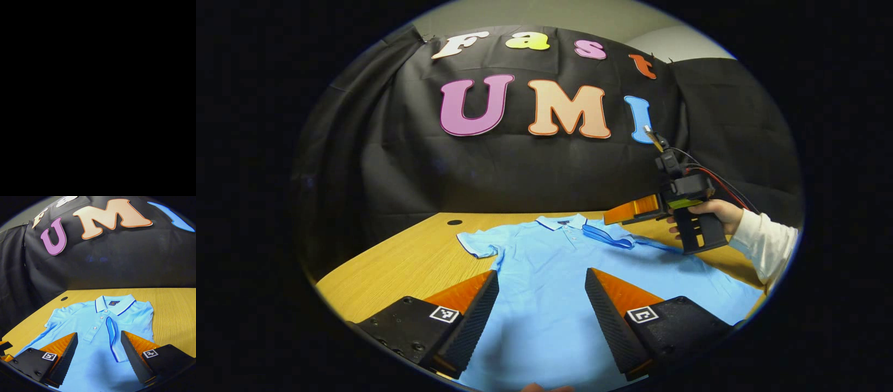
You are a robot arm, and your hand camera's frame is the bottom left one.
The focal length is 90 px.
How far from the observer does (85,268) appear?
489mm

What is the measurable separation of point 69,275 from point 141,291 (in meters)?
0.470

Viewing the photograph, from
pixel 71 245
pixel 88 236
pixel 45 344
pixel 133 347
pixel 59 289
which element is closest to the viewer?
pixel 133 347

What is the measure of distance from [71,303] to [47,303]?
25.0 centimetres

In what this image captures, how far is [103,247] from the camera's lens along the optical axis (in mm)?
373

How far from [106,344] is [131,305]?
199 mm

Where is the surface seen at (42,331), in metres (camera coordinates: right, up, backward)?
(-0.235, -0.176, -0.280)

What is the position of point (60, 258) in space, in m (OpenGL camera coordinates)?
(-0.254, 0.277, -0.503)

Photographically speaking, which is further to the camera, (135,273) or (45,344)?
(135,273)

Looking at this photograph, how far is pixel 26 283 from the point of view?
26.10 inches

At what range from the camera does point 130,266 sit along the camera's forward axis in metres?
0.378

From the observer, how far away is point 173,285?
31.5cm

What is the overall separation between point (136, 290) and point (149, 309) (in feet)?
0.690

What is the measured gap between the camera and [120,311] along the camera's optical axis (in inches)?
11.71

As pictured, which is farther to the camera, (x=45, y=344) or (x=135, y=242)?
(x=135, y=242)

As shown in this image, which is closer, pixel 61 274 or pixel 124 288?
pixel 124 288

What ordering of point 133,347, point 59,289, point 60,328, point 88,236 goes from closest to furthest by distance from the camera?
point 133,347 < point 60,328 < point 88,236 < point 59,289

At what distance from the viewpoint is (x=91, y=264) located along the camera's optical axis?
0.457 m

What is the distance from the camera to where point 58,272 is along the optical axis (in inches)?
23.14

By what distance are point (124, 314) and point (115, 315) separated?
0.032 meters

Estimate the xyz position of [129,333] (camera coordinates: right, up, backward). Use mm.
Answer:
(53, -75, -124)

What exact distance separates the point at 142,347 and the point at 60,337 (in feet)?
0.840

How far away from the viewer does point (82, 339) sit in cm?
21.3
